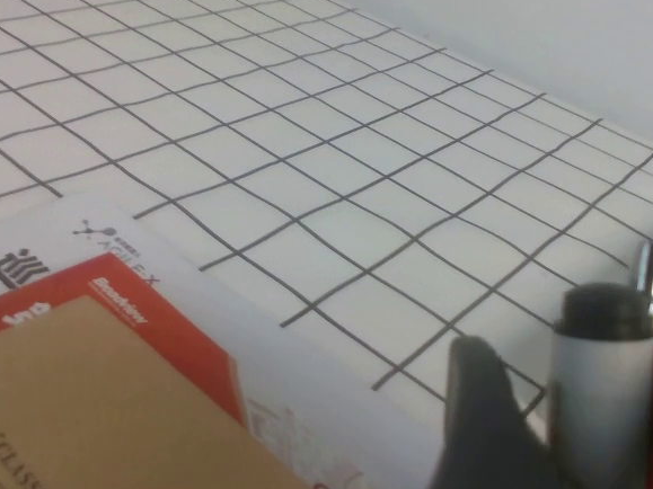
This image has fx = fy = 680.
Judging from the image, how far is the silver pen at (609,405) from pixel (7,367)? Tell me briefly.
Looks like 172 millimetres.

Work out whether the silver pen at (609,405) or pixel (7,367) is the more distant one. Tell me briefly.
Pixel (7,367) is deeper.

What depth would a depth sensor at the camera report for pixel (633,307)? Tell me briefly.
Depth: 109 millimetres.

